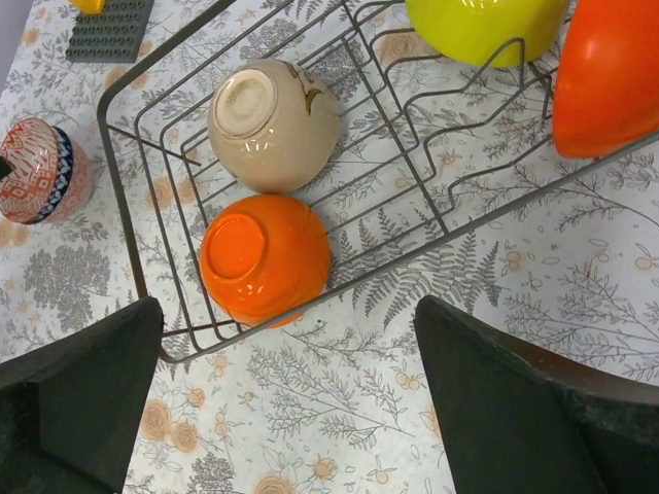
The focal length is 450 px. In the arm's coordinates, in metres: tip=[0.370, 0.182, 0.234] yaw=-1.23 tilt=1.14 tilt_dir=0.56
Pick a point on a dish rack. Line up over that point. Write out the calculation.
Dish rack: at (385, 175)
Where the gripper would land: (418, 331)
Gap right in the picture ≈ -0.018 m
Gap up in the picture ≈ 0.133 m
Picture right, in the arm's axes = (cos(yaw), sin(yaw)) = (cos(-1.23), sin(-1.23)) = (0.334, -0.942)
Picture up, in the arm's axes = (-sin(yaw), cos(yaw)) = (0.942, 0.334)
Move = gap right × picture right + gap up × picture up = -0.018 × (0.334, -0.942) + 0.133 × (0.942, 0.334) = (0.119, 0.061) m
New position = tip + move = (0.370, 0.182) + (0.119, 0.061) = (0.489, 0.243) m
Distance to move = √(0.119² + 0.061²) = 0.134 m
Lined up to begin with (within 0.02 m)? 0.134 ≥ 0.02, so no
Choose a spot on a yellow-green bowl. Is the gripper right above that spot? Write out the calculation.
Yellow-green bowl: at (483, 26)
Where the gripper would land: (418, 331)
Gap right in the picture ≈ 0.071 m
Gap up in the picture ≈ 0.183 m
Picture right, in the arm's axes = (cos(yaw), sin(yaw)) = (cos(-1.23), sin(-1.23)) = (0.334, -0.942)
Picture up, in the arm's axes = (-sin(yaw), cos(yaw)) = (0.942, 0.334)
Move = gap right × picture right + gap up × picture up = 0.071 × (0.334, -0.942) + 0.183 × (0.942, 0.334) = (0.196, -0.006) m
New position = tip + move = (0.370, 0.182) + (0.196, -0.006) = (0.566, 0.176) m
Distance to move = √(0.196² + (-0.006)²) = 0.196 m
Lined up (within 0.02 m)? 0.196 ≥ 0.02, so no
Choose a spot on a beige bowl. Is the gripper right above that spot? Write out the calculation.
Beige bowl: at (274, 124)
Where the gripper would land: (418, 331)
Gap right in the picture ≈ -0.080 m
Gap up in the picture ≈ 0.155 m
Picture right, in the arm's axes = (cos(yaw), sin(yaw)) = (cos(-1.23), sin(-1.23)) = (0.334, -0.942)
Picture up, in the arm's axes = (-sin(yaw), cos(yaw)) = (0.942, 0.334)
Move = gap right × picture right + gap up × picture up = -0.080 × (0.334, -0.942) + 0.155 × (0.942, 0.334) = (0.119, 0.127) m
New position = tip + move = (0.370, 0.182) + (0.119, 0.127) = (0.489, 0.309) m
Distance to move = √(0.119² + 0.127²) = 0.174 m
Lined up (within 0.02 m)? 0.174 ≥ 0.02, so no
